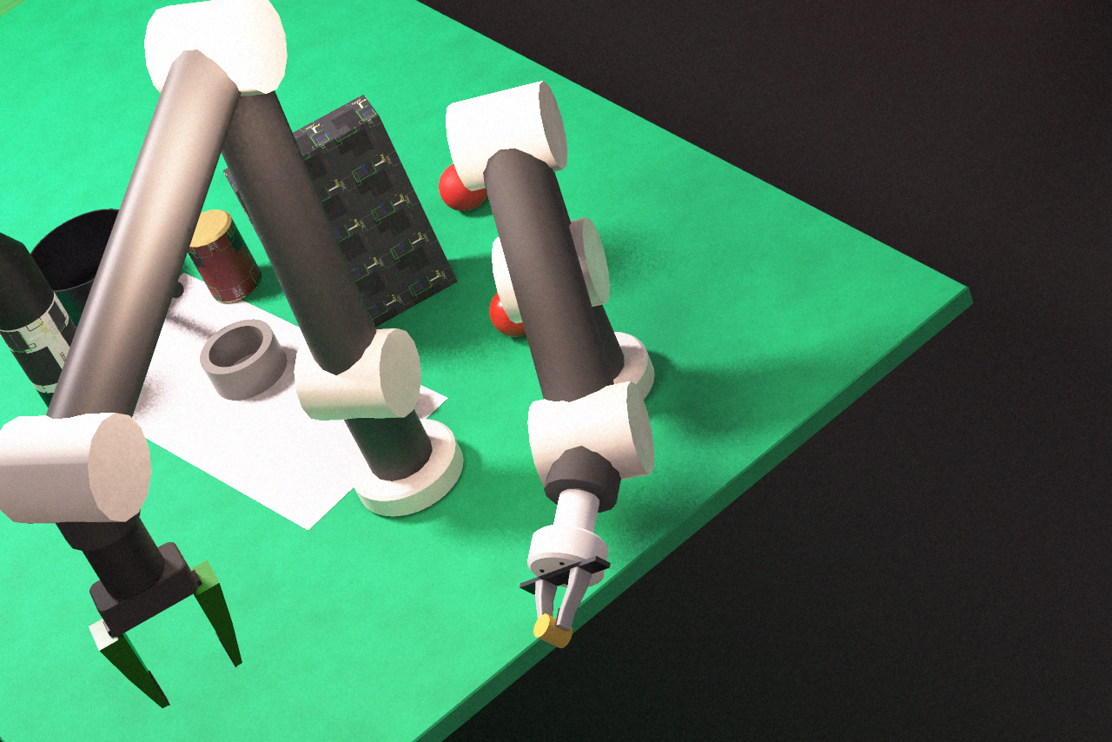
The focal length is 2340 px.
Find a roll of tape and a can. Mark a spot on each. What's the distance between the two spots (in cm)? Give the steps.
Roll of tape: pixel (248, 371), depth ≈ 298.5 cm
Can: pixel (223, 257), depth ≈ 312.5 cm
Difference across the image ≈ 16.1 cm
Depth difference = 312.5 − 298.5 = 14.0 cm
Distance = √(difference across the image² + depth difference²) = √(16.1² + 14.0²) = 21.3 cm
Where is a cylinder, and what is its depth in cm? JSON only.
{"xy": [552, 632], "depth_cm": 236.5}
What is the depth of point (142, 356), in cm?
223.4
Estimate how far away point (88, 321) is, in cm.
223.3
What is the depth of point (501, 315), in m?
2.885
